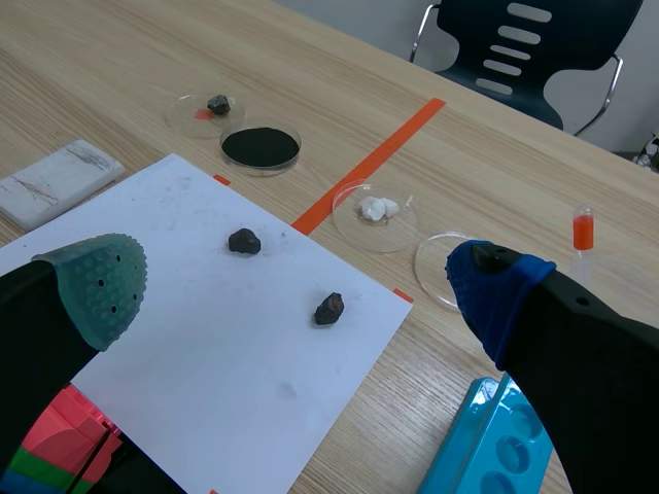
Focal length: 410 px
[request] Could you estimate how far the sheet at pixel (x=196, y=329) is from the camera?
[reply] Looks like 31.2 centimetres.
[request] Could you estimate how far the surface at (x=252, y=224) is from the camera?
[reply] Looks like 38.5 centimetres.
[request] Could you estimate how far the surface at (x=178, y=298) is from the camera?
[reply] Looks like 32.7 centimetres.
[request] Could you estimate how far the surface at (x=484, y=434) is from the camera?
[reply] Looks like 26.8 centimetres.
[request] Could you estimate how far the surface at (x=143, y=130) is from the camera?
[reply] Looks like 44.7 centimetres.
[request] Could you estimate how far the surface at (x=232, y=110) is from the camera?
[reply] Looks like 48.9 centimetres.
